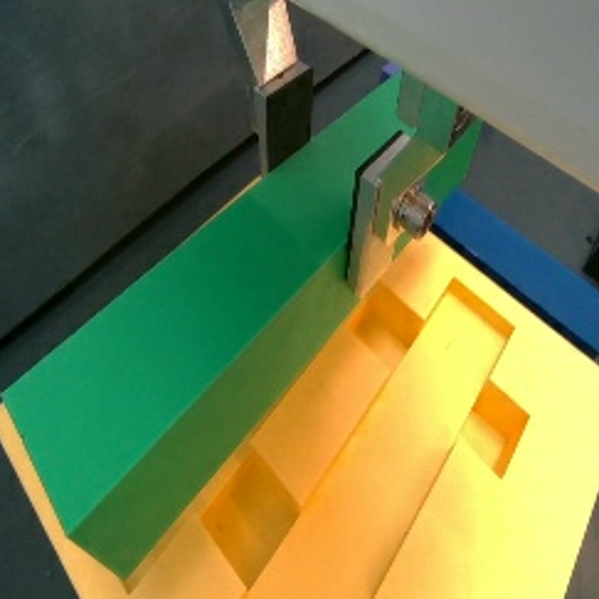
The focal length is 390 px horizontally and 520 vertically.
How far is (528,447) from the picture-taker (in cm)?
18.5

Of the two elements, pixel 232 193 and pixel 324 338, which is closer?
pixel 324 338

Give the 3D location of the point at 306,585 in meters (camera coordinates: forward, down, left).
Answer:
(0.164, 0.092, -0.003)

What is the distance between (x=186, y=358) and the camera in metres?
0.10

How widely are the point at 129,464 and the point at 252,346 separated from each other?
3.7cm

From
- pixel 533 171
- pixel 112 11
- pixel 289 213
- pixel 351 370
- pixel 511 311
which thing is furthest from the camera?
pixel 533 171

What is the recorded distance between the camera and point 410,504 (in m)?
0.18

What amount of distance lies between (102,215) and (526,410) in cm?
29.5

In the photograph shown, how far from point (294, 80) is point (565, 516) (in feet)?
0.59

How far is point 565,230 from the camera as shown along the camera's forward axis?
1.080 feet

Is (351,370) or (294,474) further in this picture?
(351,370)

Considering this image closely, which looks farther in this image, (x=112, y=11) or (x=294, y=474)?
(x=112, y=11)

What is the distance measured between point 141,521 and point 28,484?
10.5cm

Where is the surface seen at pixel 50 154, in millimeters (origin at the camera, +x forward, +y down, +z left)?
(271, -77, 176)

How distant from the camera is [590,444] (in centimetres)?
18.6

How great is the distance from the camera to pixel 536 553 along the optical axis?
6.43 inches

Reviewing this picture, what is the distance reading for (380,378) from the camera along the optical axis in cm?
19.9

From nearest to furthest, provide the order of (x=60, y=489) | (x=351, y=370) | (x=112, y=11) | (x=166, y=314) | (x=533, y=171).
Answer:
(x=60, y=489), (x=166, y=314), (x=351, y=370), (x=112, y=11), (x=533, y=171)

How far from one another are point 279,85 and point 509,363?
162 mm

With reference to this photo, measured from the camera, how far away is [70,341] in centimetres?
10.2

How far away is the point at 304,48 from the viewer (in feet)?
1.28

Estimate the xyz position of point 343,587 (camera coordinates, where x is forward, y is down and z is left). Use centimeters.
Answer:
(16.4, 9.3, -1.9)
